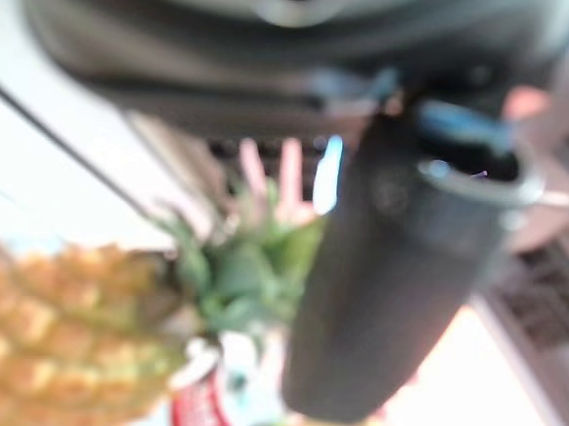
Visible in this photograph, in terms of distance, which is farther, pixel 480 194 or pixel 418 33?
pixel 418 33

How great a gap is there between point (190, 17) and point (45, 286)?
8.5 cm

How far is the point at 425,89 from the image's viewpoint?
0.050 metres

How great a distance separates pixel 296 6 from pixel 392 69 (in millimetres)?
25

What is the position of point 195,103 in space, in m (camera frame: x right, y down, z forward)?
(-0.023, -0.028, 0.080)

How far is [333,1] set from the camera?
2.50 inches

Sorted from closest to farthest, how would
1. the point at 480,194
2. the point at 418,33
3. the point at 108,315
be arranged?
1. the point at 480,194
2. the point at 418,33
3. the point at 108,315

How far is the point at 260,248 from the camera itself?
0.319 feet

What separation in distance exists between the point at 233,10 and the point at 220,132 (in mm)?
27

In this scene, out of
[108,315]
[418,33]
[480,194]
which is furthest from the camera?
[108,315]

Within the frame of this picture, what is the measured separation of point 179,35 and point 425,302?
7.6cm

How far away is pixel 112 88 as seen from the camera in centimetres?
6.8

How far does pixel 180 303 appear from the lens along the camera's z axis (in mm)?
100

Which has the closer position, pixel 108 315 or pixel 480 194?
pixel 480 194

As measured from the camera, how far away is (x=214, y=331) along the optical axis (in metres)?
0.099

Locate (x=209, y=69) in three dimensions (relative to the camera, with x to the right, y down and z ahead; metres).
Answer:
(-0.018, -0.035, 0.076)

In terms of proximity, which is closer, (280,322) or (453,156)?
(453,156)

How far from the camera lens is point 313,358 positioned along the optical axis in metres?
0.054

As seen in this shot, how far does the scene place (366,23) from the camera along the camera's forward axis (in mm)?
66

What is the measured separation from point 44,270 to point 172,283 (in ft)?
0.121

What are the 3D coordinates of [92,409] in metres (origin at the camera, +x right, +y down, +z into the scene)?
(-0.050, 0.051, 0.077)

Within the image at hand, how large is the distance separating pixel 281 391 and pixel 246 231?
5.0 centimetres

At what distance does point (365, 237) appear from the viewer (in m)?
0.061
